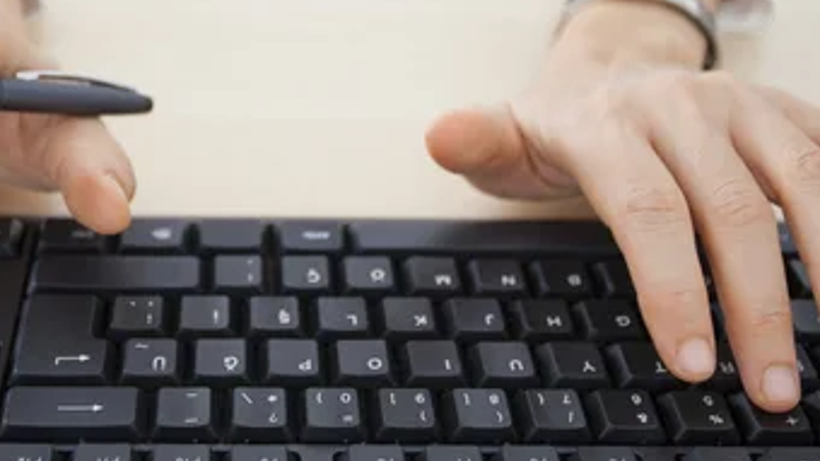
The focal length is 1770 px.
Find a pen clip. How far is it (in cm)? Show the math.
Position in the image: (71, 78)
Endpoints: (15, 73), (138, 90)
Size in the image = sqrt((138 - 15)^2 + (90 - 73)^2) = 124 px
True size ≈ 4.2 cm
Depth = focal length * true size / size in the image = 1770 * 4.2 / 124 = 60.0 cm
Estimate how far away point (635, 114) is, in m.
0.596
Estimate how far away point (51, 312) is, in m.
0.532
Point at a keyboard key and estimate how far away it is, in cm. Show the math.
Position in the image: (116, 273)
Endpoints: (32, 273), (198, 273)
Size in the image = 198 - 32 = 166 px
True size ≈ 5.1 cm
Depth = focal length * true size / size in the image = 1770 * 5.1 / 166 = 54.4 cm
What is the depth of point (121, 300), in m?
0.533
